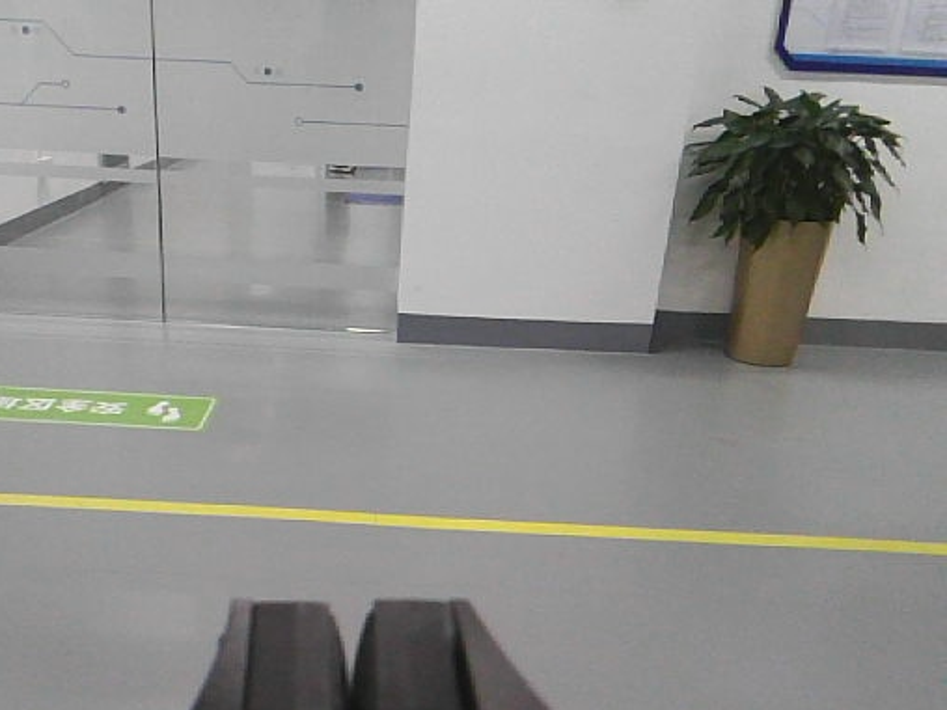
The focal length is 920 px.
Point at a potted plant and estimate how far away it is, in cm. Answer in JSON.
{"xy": [795, 159], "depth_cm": 305.2}
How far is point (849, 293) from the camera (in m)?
3.605
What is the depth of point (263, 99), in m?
3.296
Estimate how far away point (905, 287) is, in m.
3.588
